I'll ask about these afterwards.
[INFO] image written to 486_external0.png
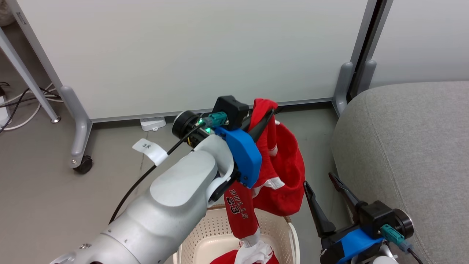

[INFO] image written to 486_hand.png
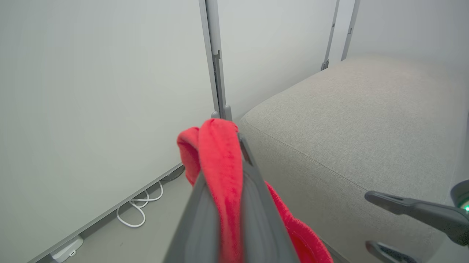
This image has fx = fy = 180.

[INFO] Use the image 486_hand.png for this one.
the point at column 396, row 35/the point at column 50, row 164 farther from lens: The point at column 396, row 35.
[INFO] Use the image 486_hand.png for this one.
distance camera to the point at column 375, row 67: 81.1 centimetres.
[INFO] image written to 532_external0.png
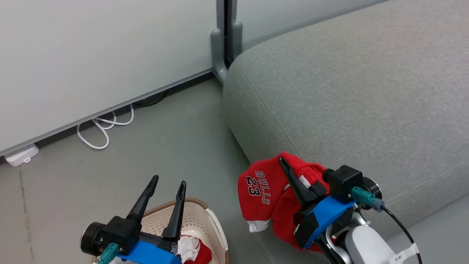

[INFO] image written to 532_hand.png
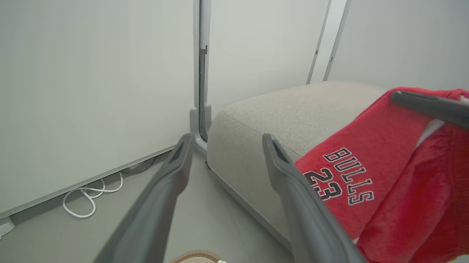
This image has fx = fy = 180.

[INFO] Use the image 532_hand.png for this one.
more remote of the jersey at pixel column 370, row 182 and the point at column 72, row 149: The point at column 72, row 149.
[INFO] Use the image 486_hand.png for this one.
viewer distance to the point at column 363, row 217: 35.1 centimetres.
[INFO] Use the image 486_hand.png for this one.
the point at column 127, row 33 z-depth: 48.5 centimetres.
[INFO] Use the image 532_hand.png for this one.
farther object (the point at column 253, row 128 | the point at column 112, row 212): The point at column 112, row 212.
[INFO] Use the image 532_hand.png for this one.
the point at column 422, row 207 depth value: 14.6 centimetres.
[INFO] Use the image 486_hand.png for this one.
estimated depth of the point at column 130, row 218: 68.2 centimetres.
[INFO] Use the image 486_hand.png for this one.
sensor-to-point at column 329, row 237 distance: 43.9 centimetres.
